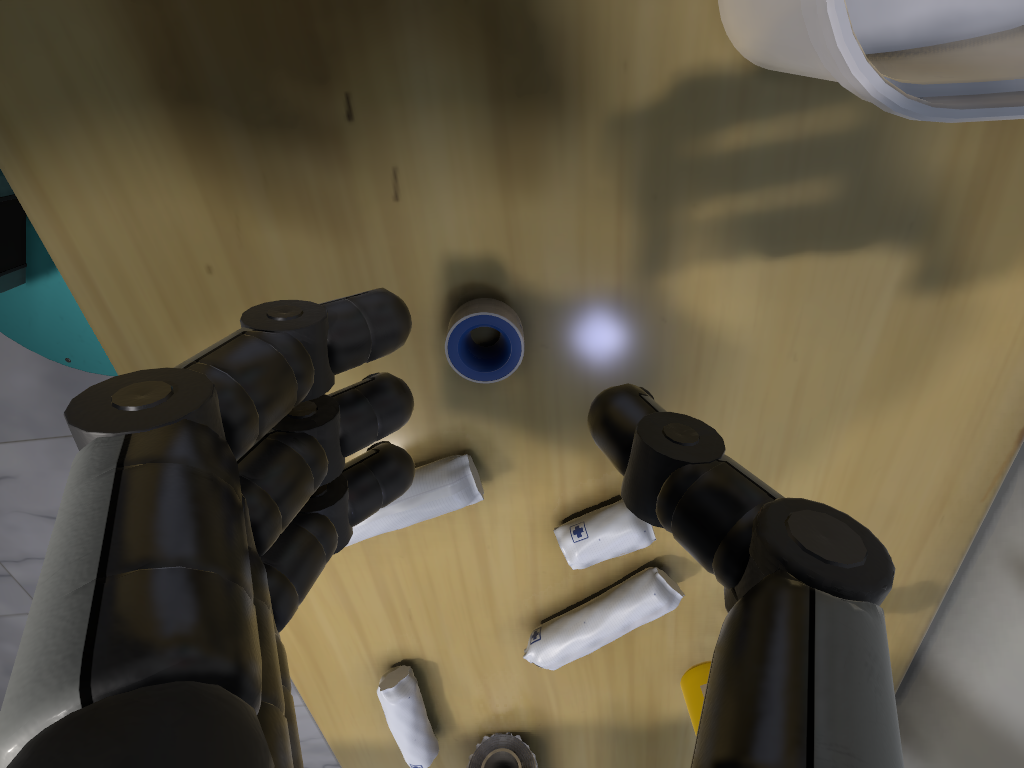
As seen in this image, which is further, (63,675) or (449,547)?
(449,547)

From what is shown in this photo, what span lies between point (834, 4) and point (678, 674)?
0.392 m

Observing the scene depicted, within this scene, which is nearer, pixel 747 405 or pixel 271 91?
pixel 271 91

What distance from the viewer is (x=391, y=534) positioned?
0.286 meters

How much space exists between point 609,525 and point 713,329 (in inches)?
4.34

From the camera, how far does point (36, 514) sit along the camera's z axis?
1.325 metres

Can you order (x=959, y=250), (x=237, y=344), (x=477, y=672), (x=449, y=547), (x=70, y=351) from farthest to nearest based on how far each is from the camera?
1. (x=70, y=351)
2. (x=477, y=672)
3. (x=449, y=547)
4. (x=959, y=250)
5. (x=237, y=344)

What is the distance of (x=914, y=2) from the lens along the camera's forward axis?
166 millimetres

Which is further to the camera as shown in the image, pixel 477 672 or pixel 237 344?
pixel 477 672

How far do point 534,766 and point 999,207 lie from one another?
434mm

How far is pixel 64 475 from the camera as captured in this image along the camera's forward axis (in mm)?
1262

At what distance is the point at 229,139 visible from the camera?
0.602ft

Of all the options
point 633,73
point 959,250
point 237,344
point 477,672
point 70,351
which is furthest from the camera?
point 70,351

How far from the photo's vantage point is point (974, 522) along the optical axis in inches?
11.50

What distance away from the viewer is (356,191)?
0.193 meters

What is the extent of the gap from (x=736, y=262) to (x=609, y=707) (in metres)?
0.343

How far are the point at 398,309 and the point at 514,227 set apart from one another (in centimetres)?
10.1

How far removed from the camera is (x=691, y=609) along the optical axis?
326 mm

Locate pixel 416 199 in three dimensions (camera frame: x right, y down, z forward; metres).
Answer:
(-0.037, -0.071, 0.195)

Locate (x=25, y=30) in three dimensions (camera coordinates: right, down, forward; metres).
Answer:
(-0.160, -0.116, 0.166)

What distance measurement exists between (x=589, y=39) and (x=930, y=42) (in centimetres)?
11.6

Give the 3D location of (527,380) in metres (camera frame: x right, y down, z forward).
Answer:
(0.007, -0.002, 0.237)

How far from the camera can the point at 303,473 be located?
0.332ft
